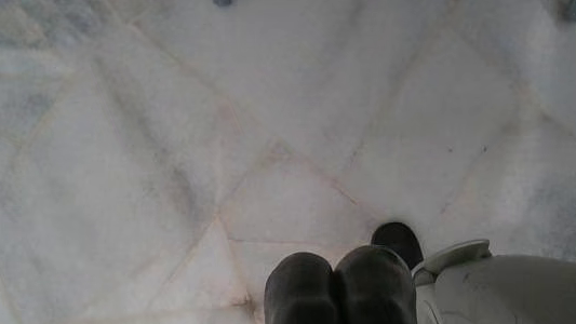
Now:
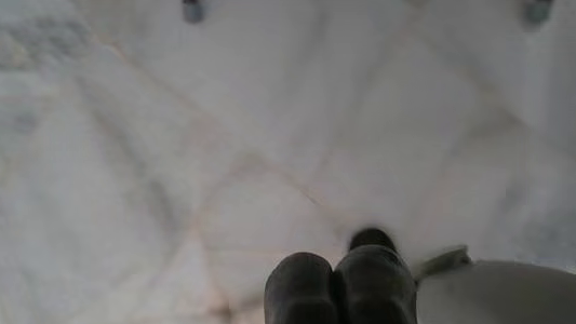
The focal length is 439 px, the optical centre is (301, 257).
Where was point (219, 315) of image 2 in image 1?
[242, 308]
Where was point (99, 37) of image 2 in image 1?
[121, 16]
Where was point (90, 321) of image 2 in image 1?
[104, 312]
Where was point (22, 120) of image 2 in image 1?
[34, 101]
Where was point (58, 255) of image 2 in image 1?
[71, 244]
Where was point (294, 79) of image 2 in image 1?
[325, 69]
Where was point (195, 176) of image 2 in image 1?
[219, 165]
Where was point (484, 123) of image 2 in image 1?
[514, 120]
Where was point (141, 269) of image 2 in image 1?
[160, 259]
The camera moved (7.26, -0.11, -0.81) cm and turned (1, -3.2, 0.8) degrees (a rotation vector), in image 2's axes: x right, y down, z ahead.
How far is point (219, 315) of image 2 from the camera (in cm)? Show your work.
Same point in image 1: (242, 308)
Lens distortion: small
Without the rotation = (242, 308) rotated by (-1, 3.2, -0.8) degrees = (267, 316)
Shift in x = 267 − 219 = 48 px
Pixels from centre = 267 − 301 = -34 px
Depth = (focal length × move right − pixels from centre × move ahead) ÷ shift = (439 × 7.26 − (-34) × (-0.81)) ÷ 48 = (3187.14 − 27.54) ÷ 48 = 3159.6 ÷ 48 = 65.8 cm
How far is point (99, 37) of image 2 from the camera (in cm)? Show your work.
Same point in image 1: (121, 16)
Lens distortion: small
Without the rotation = (121, 16) rotated by (-1, 3.2, -0.8) degrees = (147, 33)
Shift in x = 147 − 99 = 48 px
Pixels from centre = 147 − 301 = -154 px
Depth = (focal length × move right − pixels from centre × move ahead) ÷ shift = (439 × 7.26 − (-154) × (-0.81)) ÷ 48 = (3187.14 − 124.74) ÷ 48 = 3062.4 ÷ 48 = 63.8 cm
